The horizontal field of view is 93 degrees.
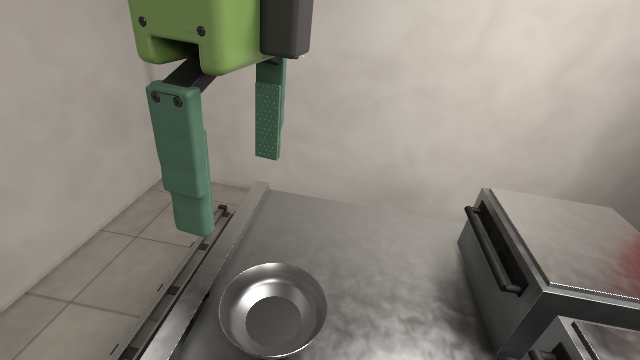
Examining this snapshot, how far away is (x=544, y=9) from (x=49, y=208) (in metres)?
3.435

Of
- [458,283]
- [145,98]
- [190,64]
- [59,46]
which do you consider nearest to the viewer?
[190,64]

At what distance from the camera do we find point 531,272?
2.787 feet

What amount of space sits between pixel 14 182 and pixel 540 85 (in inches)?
134.71

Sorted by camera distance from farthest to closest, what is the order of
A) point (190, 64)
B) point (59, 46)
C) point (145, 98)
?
1. point (145, 98)
2. point (59, 46)
3. point (190, 64)

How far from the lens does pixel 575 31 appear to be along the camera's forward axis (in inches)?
79.86

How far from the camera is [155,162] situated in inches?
115.01

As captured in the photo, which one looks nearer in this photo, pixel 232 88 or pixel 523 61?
pixel 523 61

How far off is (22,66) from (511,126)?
3200 mm

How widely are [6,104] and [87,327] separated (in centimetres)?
127.6

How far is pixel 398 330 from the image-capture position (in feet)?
3.220

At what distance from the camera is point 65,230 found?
2066mm

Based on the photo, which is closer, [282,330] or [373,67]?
[282,330]

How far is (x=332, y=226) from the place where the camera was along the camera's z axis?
4.556ft

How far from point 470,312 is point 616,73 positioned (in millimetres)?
2209

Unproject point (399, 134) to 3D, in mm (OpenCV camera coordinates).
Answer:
(669, -383, 2562)

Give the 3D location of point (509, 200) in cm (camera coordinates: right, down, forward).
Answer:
(70.9, 7.7, 113.9)

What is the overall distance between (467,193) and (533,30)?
1.329 m

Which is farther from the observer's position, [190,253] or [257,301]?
[190,253]

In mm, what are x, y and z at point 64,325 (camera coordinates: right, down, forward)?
(-1442, 821, 1718)

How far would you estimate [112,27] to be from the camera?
216.5 cm

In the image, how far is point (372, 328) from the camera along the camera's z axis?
3.206 ft

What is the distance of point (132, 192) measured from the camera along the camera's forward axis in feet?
8.758
